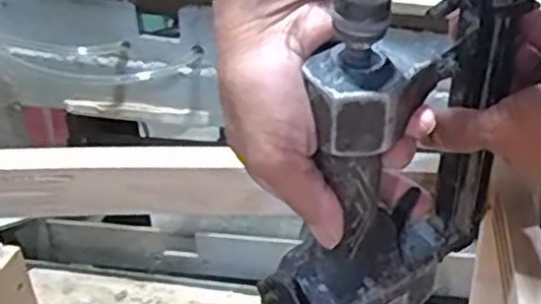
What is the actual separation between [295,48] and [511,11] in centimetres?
12.6

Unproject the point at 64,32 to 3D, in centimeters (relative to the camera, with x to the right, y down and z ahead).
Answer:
(-22.3, -13.3, 85.1)

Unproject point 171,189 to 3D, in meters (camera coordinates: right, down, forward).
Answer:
(-0.068, 0.026, 0.539)

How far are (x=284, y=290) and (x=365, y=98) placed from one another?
0.145 m

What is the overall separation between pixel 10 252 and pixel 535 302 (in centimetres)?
55.9

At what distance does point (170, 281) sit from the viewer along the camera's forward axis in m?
1.017

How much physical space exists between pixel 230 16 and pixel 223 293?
68.5cm

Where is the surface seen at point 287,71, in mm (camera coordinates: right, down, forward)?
(8, -38, 346)

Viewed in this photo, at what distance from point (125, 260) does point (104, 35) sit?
1.162 feet

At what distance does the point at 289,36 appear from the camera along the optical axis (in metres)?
0.355

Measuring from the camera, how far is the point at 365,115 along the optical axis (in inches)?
13.45

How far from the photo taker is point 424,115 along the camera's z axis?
0.363 meters

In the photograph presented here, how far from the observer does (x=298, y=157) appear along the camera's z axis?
354 millimetres

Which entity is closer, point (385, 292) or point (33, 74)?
point (385, 292)

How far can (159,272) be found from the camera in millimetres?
1044

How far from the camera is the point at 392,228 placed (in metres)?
0.435

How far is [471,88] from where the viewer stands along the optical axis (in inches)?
16.35

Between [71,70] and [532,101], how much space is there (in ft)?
2.065

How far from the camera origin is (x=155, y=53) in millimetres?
865
